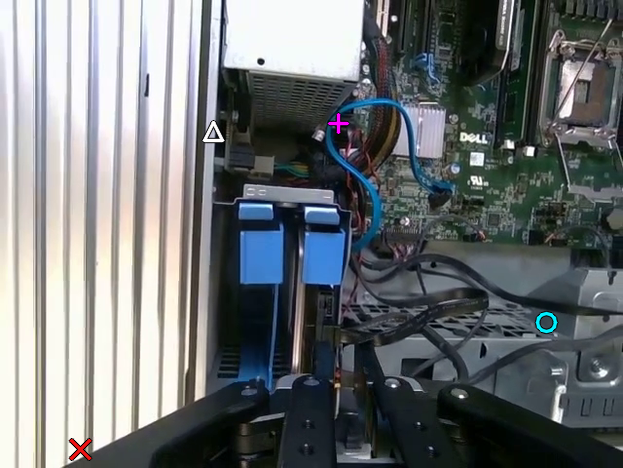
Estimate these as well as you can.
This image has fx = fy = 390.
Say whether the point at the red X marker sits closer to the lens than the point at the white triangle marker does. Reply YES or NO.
NO
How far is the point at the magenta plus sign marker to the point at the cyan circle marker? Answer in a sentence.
My estimate is 22.4 centimeters.
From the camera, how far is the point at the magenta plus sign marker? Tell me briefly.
Approximately 29.2 centimeters.
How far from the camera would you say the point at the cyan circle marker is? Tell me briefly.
29.9 centimeters from the camera.
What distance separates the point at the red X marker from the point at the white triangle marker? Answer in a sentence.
The distance is about 32.1 centimeters.
